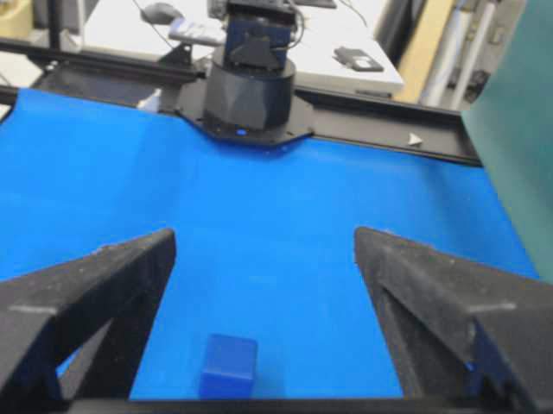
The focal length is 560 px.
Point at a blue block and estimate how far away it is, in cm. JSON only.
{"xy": [229, 366], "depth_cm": 42.7}
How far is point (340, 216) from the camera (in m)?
0.680
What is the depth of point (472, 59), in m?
2.263
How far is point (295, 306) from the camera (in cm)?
54.9
